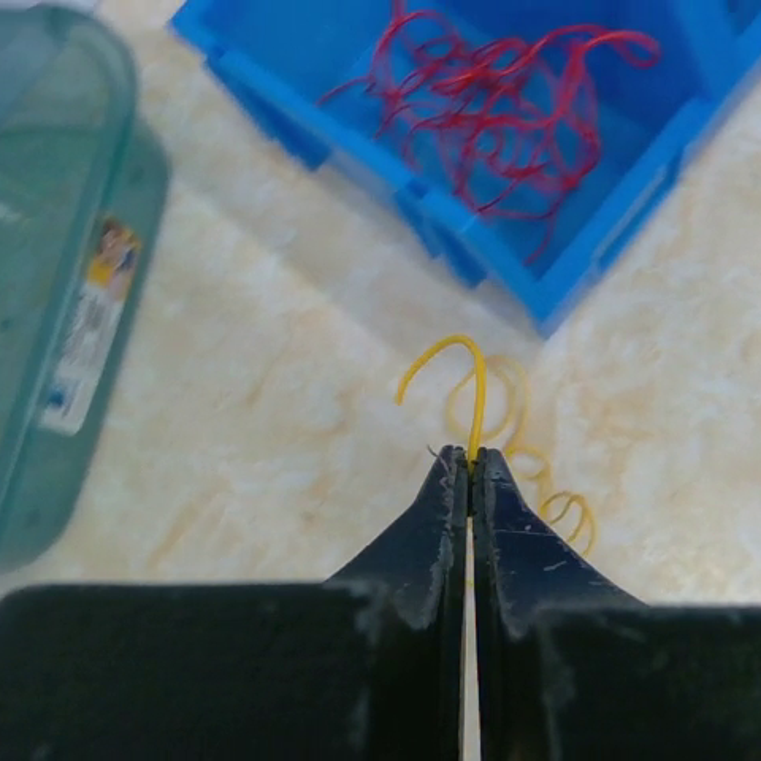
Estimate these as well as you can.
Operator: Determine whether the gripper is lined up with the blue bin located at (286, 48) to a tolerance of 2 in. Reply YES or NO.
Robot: NO
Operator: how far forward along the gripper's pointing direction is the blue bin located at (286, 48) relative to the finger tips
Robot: 31.6 cm ahead.
